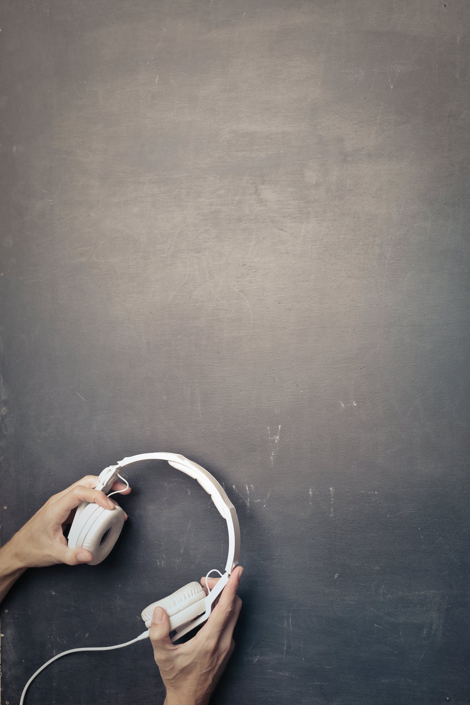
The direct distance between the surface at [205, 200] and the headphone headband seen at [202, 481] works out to 36.9 cm.
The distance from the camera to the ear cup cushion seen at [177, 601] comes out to 67.3 cm.
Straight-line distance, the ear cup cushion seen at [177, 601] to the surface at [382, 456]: 30.7 cm.
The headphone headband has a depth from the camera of 67.5 cm.
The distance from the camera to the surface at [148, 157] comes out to 78.9 cm.
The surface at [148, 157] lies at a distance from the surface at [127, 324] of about 23.0 cm.
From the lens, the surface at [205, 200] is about 77.6 cm away.
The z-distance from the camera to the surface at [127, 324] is 78.5 cm.
